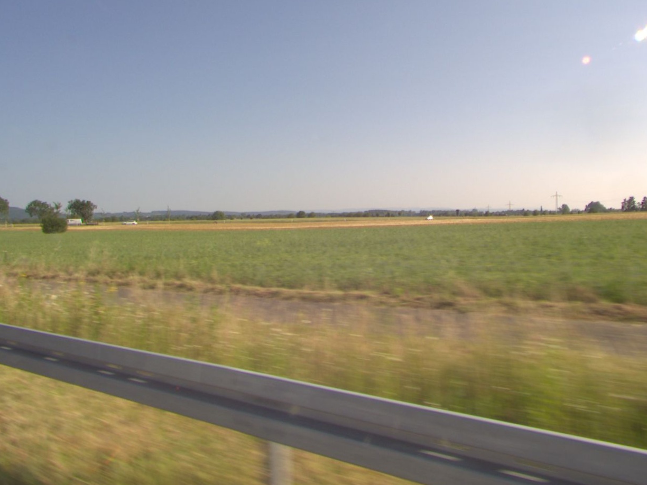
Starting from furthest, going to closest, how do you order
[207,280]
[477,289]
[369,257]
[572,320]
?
[369,257]
[207,280]
[477,289]
[572,320]

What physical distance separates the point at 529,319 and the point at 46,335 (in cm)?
706

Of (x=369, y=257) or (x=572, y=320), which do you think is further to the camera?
(x=369, y=257)

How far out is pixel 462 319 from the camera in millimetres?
8486

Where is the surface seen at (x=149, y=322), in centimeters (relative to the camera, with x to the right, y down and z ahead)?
(-214, 94, 670)

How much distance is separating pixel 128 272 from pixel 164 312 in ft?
34.1

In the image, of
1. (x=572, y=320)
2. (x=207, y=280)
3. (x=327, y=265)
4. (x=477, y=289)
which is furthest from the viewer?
(x=327, y=265)

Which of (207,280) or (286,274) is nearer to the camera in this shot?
(286,274)

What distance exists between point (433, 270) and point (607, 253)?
733 cm

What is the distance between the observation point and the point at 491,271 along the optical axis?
41.4 ft

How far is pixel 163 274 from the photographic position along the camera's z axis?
15712 millimetres

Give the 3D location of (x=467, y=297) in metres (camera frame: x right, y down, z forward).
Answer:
(2.79, 1.02, 9.83)

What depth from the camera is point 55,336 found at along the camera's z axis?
731cm

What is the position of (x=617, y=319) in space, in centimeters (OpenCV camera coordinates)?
(457, 117, 773)

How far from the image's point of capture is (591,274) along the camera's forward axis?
1065 centimetres

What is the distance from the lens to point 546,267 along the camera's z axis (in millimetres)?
12246

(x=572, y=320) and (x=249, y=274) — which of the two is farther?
(x=249, y=274)

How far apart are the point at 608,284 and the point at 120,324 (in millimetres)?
7947

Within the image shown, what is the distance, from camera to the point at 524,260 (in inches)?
565

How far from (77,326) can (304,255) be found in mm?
13413

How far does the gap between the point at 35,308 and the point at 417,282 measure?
22.6ft

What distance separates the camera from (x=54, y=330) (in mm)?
7591

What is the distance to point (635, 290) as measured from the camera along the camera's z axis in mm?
8554
